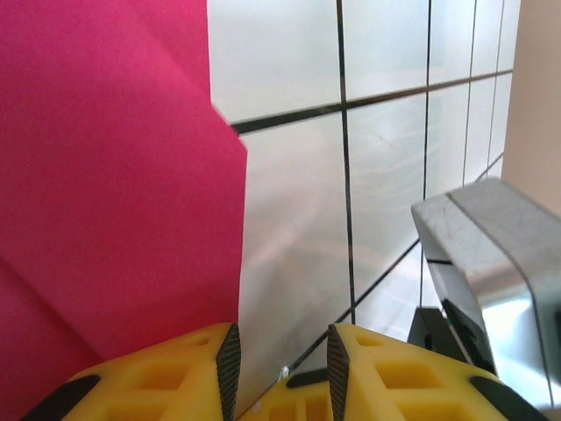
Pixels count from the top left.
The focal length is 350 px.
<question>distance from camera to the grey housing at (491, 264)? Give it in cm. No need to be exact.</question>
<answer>Around 7 centimeters</answer>
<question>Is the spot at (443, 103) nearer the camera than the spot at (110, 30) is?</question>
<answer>No</answer>
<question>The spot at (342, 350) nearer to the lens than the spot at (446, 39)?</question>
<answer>Yes</answer>
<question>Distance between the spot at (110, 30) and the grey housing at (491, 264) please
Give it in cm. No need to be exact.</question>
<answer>Around 9 centimeters</answer>
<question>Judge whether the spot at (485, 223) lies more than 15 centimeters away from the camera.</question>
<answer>No</answer>
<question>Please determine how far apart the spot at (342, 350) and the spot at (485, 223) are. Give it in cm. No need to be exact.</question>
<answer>Around 4 centimeters</answer>
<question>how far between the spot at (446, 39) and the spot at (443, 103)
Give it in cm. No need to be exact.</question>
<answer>Around 4 centimeters</answer>
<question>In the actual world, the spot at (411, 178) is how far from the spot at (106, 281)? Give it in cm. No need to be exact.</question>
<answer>Around 19 centimeters</answer>
